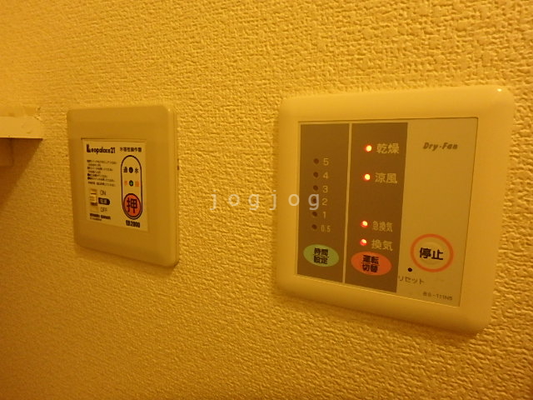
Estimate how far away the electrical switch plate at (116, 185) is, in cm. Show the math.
Opposite edges: (133, 105), (132, 259)
Real span ≈ 12.7 cm
Apparent span = sqrt((133 - 132)^2 + (259 - 105)^2) = 154 px
Focal length ≈ 320 px
Depth = focal length * real span / apparent span = 320 * 12.7 / 154 = 26.4 cm
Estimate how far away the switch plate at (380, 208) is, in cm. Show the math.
Opposite edges: (415, 89), (416, 322)
Real span ≈ 12.8 cm
Apparent span = sqrt((416 - 415)^2 + (322 - 89)^2) = 233 px
Depth = focal length * real span / apparent span = 320 * 12.8 / 233 = 17.6 cm
